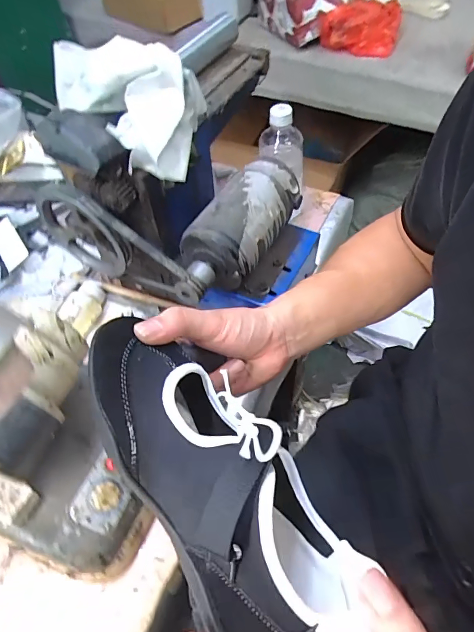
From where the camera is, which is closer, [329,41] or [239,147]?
[329,41]

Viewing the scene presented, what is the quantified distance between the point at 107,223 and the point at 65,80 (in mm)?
182

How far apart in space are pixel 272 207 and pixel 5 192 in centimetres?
55.1

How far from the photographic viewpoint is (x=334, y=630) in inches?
7.37

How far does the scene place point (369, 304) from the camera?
39.1 cm

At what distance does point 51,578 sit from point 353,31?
46.74 inches

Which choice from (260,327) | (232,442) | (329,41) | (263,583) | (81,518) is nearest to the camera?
(263,583)

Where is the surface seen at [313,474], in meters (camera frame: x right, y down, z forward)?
(0.088, 0.181, 0.442)

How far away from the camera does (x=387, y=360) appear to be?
0.497 meters

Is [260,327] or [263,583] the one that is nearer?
[263,583]

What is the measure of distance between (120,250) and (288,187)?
0.700 feet

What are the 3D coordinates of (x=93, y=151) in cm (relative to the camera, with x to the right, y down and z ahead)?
(-13.2, -15.1, 35.6)

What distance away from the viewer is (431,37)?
1005mm

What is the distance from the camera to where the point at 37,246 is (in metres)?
0.648

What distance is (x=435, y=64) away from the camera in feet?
3.254

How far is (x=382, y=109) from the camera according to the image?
3.301ft

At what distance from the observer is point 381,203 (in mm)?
1371

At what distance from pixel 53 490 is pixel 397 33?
1219 mm

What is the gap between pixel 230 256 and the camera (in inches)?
16.15

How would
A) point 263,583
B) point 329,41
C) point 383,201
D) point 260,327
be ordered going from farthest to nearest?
point 383,201, point 329,41, point 260,327, point 263,583

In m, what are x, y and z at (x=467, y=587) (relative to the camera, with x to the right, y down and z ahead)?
(0.223, 0.263, 0.375)

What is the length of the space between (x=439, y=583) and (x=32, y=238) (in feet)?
2.415
